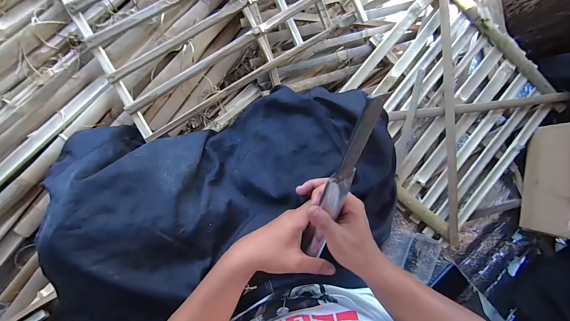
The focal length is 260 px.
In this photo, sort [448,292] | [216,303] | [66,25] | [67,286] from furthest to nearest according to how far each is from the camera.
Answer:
[448,292], [66,25], [67,286], [216,303]

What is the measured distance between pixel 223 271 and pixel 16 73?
538mm

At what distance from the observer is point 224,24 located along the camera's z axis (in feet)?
1.81

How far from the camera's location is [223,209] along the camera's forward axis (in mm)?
464

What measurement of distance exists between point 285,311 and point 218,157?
31.1cm

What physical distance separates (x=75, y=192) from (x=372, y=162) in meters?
0.45

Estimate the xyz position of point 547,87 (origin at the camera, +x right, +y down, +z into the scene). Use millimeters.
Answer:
(667, -185, 651)

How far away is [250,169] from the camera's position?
1.603 feet

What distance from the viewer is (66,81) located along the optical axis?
0.49m

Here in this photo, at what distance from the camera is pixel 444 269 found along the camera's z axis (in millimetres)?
661

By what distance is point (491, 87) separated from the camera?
2.129 ft

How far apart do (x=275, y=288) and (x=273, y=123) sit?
0.29 m

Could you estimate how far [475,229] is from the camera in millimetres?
687

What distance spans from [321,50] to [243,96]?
216 millimetres

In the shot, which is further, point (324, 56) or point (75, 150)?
point (324, 56)

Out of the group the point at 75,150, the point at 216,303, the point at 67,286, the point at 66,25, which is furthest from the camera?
the point at 66,25

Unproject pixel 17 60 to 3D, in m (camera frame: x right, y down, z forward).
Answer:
(-0.493, -0.184, 0.472)

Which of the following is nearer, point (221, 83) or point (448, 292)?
point (221, 83)

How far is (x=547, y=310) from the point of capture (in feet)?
2.01

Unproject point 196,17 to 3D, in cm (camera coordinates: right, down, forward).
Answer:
(-18.5, -29.7, 53.3)

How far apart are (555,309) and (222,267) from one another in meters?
0.79

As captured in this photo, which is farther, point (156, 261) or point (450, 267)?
point (450, 267)

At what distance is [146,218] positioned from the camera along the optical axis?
38.7 centimetres
